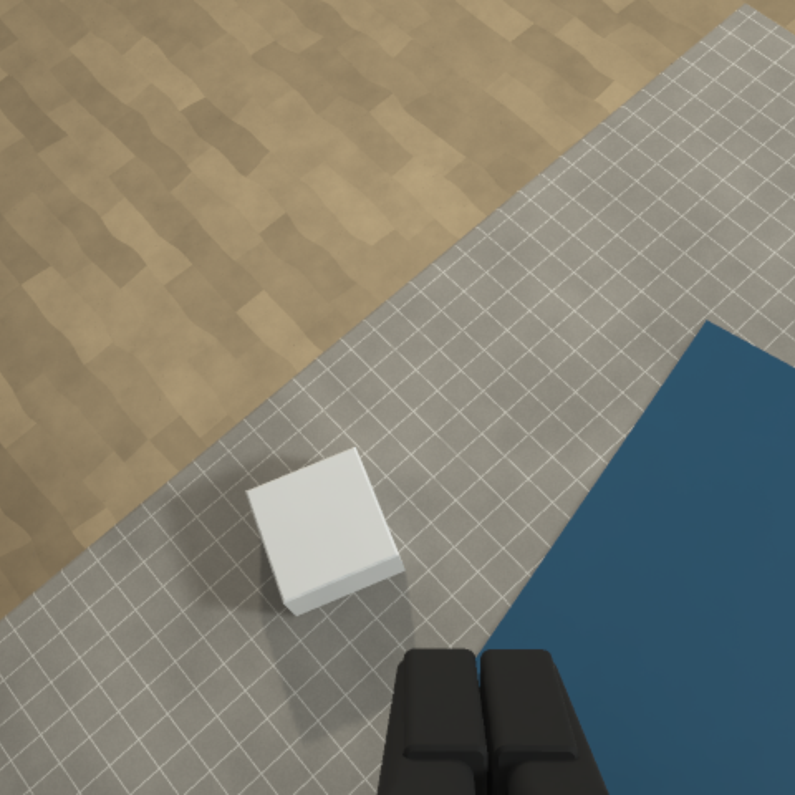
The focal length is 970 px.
Input: Distance of the block at pixel 323,532 from the gripper fingertips (m)? Tell me briefly.
Output: Close to 0.224m.
Input: how far forward must the claw go to be level with point 721,118
Answer in m. Tell me briefly.
Output: About 0.339m, forward only.
Input: hand lined up w/ point 514,623 to within 0.04m? True or false?
Output: false
